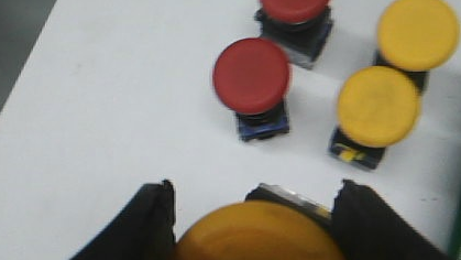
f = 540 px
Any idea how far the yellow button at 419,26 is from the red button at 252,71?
around 81 millimeters

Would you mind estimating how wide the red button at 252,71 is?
around 37 millimeters

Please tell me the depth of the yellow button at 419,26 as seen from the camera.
around 254 millimeters

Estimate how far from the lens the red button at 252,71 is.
around 256 millimeters

